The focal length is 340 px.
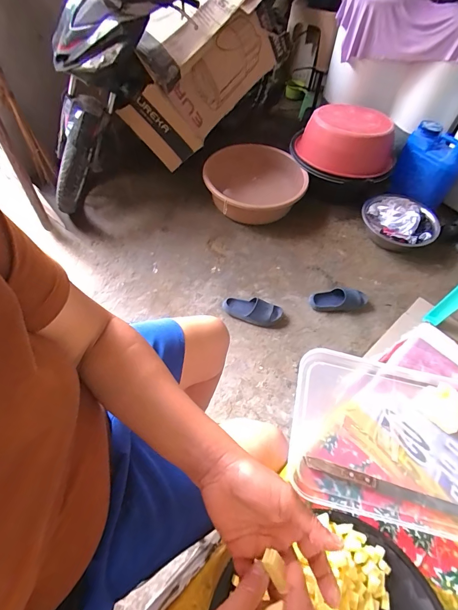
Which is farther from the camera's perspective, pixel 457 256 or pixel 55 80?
pixel 457 256

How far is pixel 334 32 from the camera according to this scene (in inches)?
72.32

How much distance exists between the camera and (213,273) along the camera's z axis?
163.6cm

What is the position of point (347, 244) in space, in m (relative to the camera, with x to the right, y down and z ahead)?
(0.636, -0.322, 1.804)

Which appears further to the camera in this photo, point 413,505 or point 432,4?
point 432,4

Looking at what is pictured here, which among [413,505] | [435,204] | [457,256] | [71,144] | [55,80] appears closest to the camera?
[413,505]

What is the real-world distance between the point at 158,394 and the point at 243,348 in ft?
3.599

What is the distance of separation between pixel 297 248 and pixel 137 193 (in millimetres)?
990

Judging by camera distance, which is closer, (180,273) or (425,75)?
(180,273)

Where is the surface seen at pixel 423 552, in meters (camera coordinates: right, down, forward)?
(0.266, 0.340, 0.462)

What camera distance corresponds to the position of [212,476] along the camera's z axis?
0.331 metres

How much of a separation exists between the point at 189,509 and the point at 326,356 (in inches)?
12.81

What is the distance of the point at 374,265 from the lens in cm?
173.0

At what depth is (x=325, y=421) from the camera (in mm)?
548

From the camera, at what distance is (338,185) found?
1875mm

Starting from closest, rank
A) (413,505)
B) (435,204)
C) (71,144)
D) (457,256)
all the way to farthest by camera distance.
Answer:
(413,505) → (71,144) → (457,256) → (435,204)

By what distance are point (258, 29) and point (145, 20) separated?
60.9cm

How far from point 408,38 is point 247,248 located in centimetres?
134.8

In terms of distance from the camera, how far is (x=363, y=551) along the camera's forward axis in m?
0.442

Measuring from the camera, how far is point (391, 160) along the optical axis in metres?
2.131

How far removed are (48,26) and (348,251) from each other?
1736mm

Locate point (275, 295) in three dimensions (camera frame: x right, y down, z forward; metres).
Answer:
(0.221, -0.046, 1.616)

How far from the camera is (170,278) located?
63.79 inches
